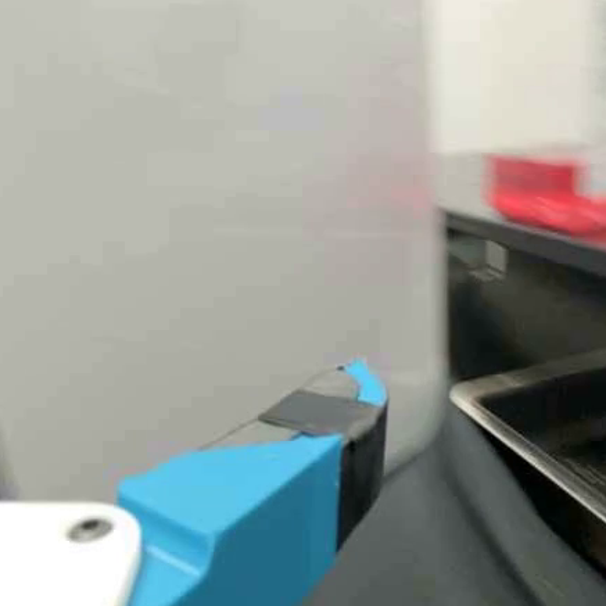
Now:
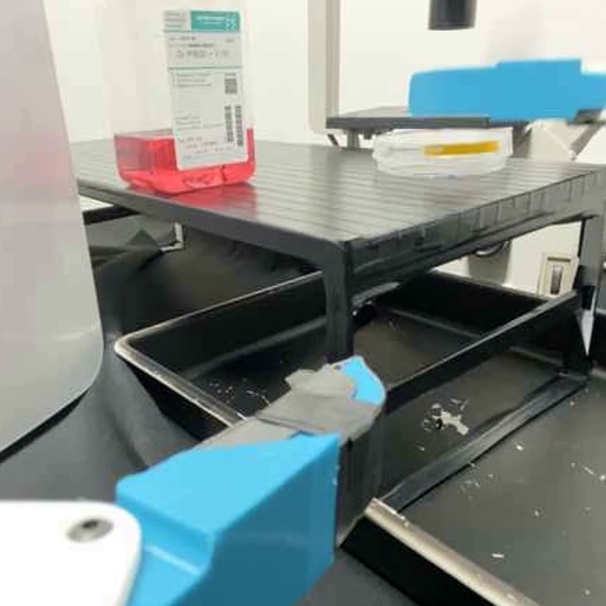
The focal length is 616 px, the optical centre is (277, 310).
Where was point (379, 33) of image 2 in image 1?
out of view
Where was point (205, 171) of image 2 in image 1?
out of view
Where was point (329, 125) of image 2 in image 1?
out of view
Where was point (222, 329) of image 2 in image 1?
[587, 394]
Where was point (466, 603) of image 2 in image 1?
out of view
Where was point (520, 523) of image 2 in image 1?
out of view
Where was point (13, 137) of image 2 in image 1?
[382, 164]
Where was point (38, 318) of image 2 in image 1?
[382, 362]
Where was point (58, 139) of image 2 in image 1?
[425, 164]
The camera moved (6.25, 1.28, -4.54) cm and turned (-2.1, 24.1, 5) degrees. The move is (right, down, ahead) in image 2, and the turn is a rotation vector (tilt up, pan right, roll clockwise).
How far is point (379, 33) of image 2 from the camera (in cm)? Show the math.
Same point in image 1: out of view, so can't triangulate
Depth by eye ≈ 85.6 cm
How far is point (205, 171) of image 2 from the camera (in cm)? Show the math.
Same point in image 1: out of view, so can't triangulate
Depth by eye ≈ 37.7 cm
